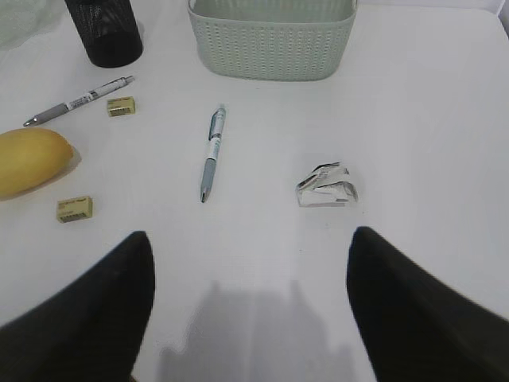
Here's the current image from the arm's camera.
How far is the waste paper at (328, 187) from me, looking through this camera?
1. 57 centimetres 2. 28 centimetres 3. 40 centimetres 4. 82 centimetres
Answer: 3
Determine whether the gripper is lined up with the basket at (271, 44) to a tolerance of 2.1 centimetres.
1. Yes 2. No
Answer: 2
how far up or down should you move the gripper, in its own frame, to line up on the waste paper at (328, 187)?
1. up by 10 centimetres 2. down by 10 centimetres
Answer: 2
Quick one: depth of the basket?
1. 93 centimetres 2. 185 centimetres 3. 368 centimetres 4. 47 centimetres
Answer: 4
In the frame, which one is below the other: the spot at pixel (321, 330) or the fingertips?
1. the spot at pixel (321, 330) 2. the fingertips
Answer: 1
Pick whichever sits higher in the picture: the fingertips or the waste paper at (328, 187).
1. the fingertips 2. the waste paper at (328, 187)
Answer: 2
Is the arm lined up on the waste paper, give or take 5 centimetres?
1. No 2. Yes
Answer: 1
